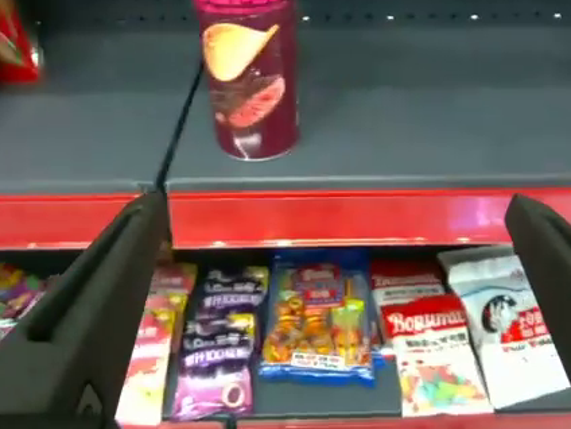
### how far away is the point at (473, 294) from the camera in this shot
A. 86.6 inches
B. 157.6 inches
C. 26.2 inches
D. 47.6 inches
C

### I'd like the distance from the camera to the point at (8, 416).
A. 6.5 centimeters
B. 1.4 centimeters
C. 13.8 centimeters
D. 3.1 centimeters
A

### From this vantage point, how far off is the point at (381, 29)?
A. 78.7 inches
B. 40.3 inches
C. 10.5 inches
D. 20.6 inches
D

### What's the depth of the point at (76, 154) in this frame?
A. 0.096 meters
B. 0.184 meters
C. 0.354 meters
C

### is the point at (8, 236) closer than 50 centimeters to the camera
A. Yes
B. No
A

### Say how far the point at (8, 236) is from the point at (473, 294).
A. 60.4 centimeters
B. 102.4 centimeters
A

